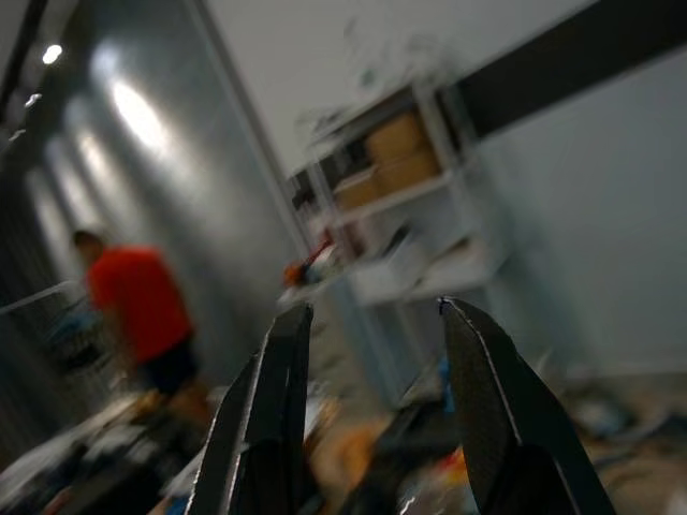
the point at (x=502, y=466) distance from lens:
7.1 cm
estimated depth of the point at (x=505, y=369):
7.7 cm
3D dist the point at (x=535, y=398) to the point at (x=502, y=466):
1.2 cm
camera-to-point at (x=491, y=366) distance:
7.7 cm
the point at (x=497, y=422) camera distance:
7.3 cm
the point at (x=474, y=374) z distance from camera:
8.4 cm
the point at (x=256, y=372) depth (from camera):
7.8 cm
